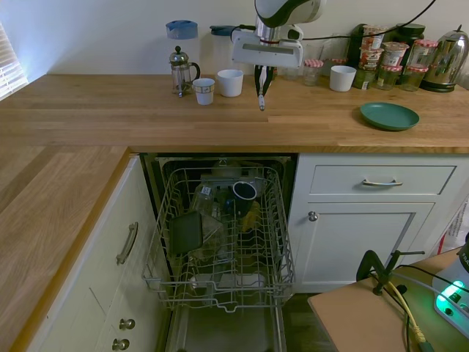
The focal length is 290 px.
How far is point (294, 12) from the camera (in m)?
0.593
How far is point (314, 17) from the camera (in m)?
0.663
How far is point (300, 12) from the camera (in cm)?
61.3
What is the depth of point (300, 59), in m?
0.786
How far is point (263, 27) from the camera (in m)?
0.725
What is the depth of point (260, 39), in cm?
76.1
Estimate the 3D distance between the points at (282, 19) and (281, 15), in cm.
0.9
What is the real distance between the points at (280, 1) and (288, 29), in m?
0.165
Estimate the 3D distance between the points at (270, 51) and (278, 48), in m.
0.023
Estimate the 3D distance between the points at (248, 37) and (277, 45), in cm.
8.0
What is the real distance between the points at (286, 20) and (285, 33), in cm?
13.3
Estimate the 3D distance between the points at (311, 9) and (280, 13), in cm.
9.3
